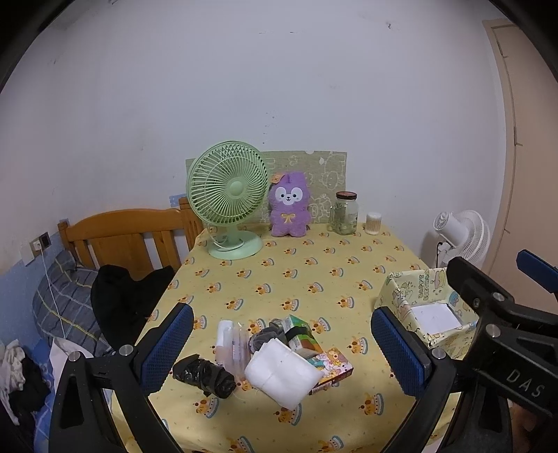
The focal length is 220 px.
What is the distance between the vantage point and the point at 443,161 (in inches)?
27.70

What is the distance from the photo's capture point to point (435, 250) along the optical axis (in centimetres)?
90.3

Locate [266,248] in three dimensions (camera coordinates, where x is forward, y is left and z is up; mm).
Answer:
(654, 43, -15)

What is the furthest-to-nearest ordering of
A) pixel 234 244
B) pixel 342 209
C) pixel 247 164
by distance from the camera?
pixel 342 209, pixel 234 244, pixel 247 164

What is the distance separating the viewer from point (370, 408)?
21.2 cm

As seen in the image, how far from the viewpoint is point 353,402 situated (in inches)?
8.89

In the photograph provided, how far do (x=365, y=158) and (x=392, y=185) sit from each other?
0.166 meters

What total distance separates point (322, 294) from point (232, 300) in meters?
0.196

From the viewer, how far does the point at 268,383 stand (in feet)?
0.784

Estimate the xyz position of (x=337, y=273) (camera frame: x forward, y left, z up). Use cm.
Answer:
(52.4, -14.1, -7.3)

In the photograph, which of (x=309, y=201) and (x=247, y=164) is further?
(x=309, y=201)

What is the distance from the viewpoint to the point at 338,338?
340mm

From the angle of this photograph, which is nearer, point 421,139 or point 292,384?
point 292,384

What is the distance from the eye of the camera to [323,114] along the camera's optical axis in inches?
25.45

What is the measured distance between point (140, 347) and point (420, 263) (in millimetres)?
653

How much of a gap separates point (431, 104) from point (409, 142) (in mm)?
237

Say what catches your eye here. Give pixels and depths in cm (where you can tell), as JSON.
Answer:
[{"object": "green fan", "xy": [228, 202], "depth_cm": 49.1}, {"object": "table", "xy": [314, 265], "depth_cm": 56.1}, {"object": "clear packet", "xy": [234, 343]}, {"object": "black bag roll", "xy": [204, 376], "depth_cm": 23.7}, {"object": "cartoon-print carton", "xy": [333, 366], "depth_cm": 26.7}, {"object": "grey cloth", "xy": [267, 336]}]

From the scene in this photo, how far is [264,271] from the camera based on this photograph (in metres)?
0.543
